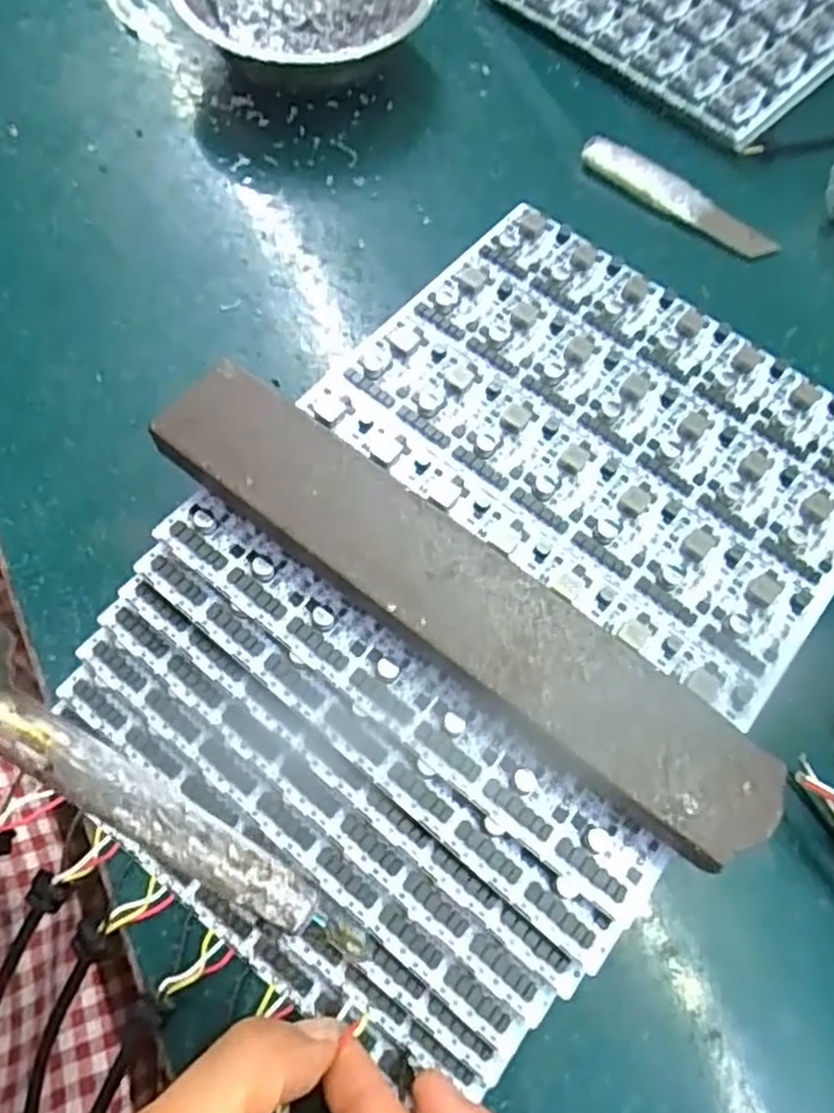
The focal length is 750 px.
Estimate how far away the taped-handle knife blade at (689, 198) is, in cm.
36.2
